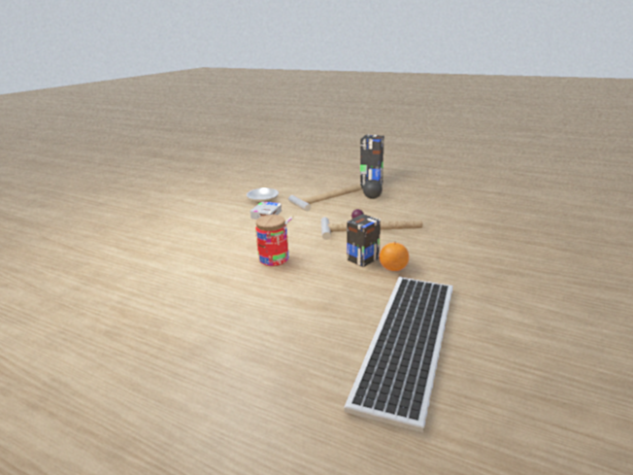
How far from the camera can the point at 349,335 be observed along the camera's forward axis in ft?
2.990

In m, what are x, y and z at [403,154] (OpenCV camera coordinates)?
(0.424, -0.400, 2.126)

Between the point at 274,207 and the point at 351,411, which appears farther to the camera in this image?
the point at 274,207

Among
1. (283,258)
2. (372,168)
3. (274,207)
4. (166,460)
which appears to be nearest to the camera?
(166,460)

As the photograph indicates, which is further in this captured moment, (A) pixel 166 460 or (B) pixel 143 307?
(B) pixel 143 307

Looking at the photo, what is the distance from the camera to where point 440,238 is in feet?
4.263

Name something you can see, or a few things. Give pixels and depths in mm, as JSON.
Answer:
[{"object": "keyboard", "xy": [403, 356], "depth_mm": 822}, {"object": "hammer", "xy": [384, 225], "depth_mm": 1350}, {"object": "jar", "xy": [272, 240], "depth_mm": 1146}]

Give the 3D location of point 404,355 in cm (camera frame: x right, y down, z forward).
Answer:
(16.7, 22.2, 82.6)

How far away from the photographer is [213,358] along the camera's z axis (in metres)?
0.866

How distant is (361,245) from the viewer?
113.7cm

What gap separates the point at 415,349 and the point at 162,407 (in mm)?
464

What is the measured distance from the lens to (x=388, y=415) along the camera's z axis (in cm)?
70.5

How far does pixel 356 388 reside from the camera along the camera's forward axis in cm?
76.1

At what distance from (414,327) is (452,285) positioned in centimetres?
22.7

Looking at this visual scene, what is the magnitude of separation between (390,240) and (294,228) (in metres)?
0.307

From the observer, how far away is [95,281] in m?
1.153

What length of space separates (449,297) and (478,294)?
0.081 m

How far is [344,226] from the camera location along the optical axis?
1.350 m
